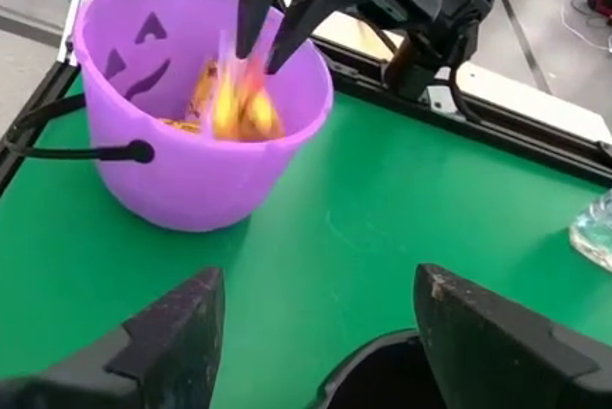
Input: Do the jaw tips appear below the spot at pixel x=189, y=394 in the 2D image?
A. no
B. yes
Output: A
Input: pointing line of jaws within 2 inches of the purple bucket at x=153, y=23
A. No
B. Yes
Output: A
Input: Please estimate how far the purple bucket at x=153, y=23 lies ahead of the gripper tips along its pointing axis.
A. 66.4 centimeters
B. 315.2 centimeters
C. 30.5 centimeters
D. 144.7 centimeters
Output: C
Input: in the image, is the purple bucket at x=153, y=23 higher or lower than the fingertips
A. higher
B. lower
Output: A
